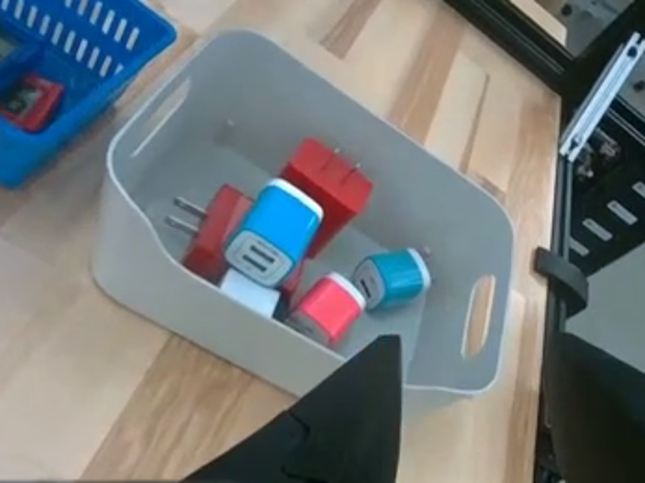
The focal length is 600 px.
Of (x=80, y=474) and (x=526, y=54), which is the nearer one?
(x=80, y=474)

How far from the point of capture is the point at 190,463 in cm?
27.9

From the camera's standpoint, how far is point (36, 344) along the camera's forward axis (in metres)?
0.278

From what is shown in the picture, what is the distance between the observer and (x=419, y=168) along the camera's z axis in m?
0.349

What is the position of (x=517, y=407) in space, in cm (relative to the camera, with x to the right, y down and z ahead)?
(13.0, 11.1, 38.4)

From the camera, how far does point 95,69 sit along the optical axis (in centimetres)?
36.2

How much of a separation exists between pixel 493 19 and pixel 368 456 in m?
0.671

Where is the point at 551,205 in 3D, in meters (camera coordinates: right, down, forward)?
(0.215, -0.034, 0.541)

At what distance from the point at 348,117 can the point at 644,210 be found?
554 mm

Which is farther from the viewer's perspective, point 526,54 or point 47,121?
point 526,54

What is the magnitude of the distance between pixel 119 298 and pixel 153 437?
0.214ft

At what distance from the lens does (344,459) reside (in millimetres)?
62

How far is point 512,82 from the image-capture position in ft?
2.077

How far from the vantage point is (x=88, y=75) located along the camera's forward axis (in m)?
0.364

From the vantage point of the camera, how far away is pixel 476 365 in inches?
11.50

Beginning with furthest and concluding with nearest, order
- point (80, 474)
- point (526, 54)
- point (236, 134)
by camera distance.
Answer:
point (526, 54) → point (236, 134) → point (80, 474)

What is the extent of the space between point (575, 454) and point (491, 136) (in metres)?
0.502
